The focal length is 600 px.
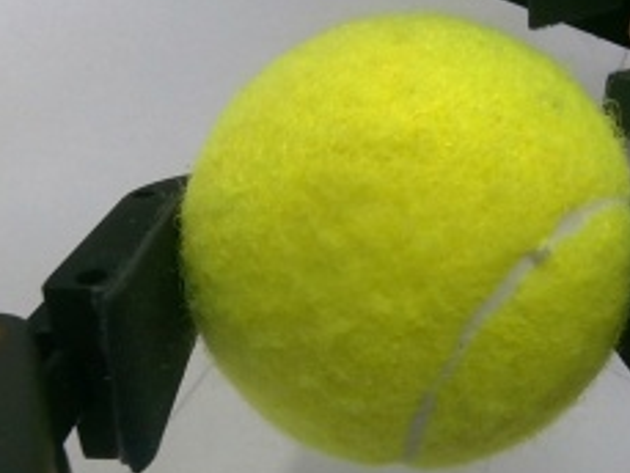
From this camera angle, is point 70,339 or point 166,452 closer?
point 70,339

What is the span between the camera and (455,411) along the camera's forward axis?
6.2 centimetres

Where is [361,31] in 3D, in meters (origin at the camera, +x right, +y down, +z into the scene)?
(0.005, -0.023, 0.068)

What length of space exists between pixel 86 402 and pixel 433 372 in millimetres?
42

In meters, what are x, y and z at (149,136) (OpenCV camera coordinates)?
(-0.068, -0.042, 0.258)

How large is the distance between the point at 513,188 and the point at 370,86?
0.70 inches

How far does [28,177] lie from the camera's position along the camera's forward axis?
0.233 meters

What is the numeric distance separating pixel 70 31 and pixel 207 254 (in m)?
0.268

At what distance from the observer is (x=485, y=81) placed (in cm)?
6.1

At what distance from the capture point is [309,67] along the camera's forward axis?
2.61 inches

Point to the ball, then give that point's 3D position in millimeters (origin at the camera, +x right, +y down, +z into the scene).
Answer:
[411, 235], at (9, 0, 57)

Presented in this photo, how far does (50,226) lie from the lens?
0.718 feet

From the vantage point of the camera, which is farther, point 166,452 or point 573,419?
point 573,419

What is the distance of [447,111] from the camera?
2.33 inches

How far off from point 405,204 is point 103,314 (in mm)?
36

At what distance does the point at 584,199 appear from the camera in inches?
2.40

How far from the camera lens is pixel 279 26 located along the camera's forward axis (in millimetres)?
332

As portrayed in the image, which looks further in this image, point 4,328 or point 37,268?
point 37,268
